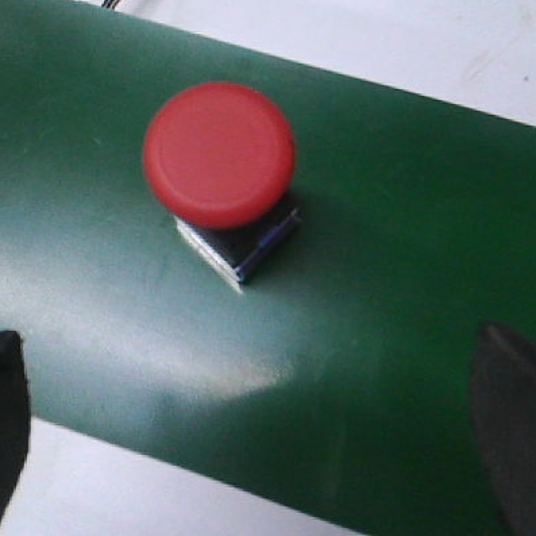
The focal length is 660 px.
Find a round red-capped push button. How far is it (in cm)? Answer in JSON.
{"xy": [219, 141], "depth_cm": 16.2}
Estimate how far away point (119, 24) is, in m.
0.256
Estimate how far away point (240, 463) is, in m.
0.212
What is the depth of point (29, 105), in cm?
24.8
